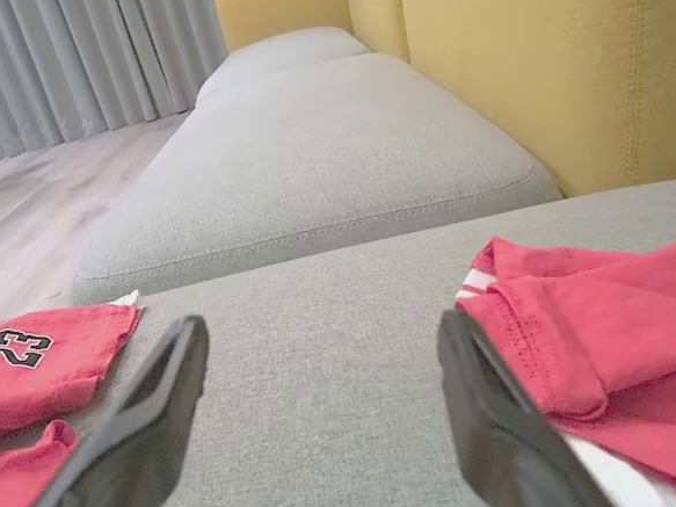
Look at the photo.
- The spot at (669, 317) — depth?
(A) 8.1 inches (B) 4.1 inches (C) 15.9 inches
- A
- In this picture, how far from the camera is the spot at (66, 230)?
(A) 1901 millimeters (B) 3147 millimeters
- A
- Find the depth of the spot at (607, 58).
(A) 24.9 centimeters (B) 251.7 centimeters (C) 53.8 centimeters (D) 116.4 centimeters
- C
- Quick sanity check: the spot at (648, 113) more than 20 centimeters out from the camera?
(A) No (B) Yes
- B
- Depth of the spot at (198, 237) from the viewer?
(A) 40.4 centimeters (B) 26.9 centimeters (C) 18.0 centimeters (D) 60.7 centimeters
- D
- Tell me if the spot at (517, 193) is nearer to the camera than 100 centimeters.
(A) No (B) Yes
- B
